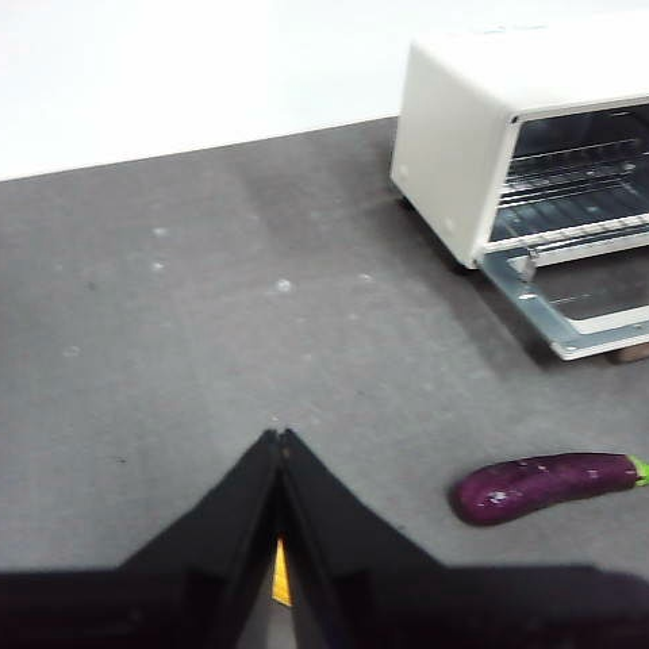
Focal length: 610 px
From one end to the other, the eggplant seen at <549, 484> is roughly six inches.
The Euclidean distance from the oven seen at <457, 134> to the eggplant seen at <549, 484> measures fourteen inches.
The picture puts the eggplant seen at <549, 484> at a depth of eighteen inches.
